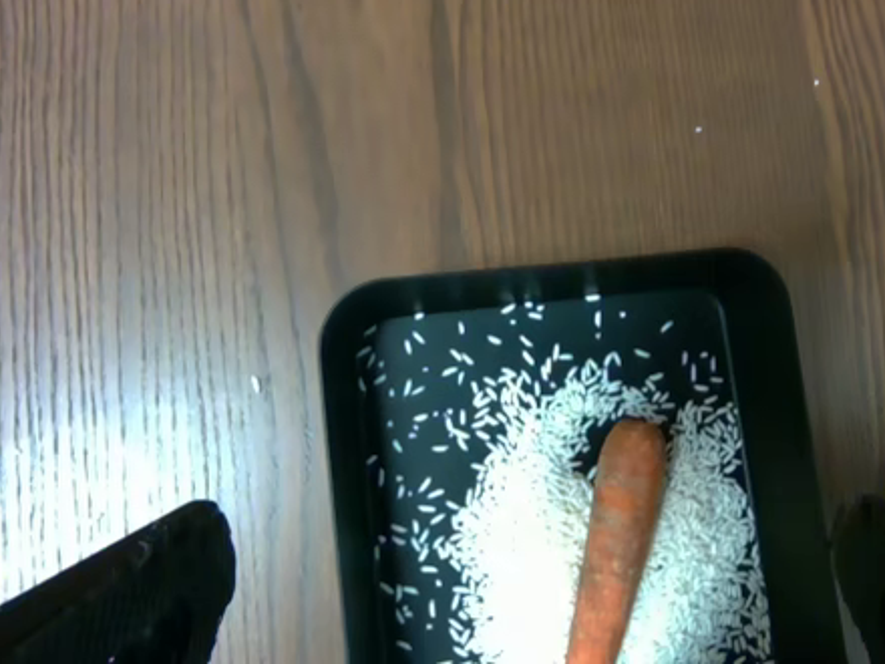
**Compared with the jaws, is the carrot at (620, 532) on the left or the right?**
right

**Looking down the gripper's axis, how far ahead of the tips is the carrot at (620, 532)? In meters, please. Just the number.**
0.121

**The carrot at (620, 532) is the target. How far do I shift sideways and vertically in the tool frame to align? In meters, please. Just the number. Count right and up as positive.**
[0.036, -0.123]

